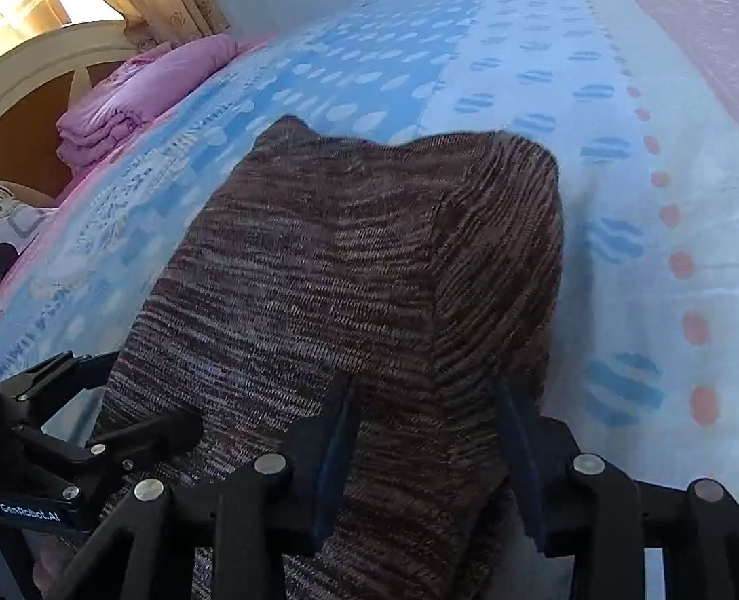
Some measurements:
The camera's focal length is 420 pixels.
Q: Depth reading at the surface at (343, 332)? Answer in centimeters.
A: Depth: 15.6 centimeters.
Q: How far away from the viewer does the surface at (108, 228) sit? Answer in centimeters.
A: It's about 46.3 centimeters away.
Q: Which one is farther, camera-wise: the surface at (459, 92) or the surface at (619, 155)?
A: That would be the surface at (459, 92).
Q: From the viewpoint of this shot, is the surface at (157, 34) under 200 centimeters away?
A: Yes.
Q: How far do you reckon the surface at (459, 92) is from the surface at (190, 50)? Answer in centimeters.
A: I get 119.6 centimeters.
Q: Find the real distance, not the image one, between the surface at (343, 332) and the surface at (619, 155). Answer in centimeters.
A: About 17.7 centimeters, straight-line.
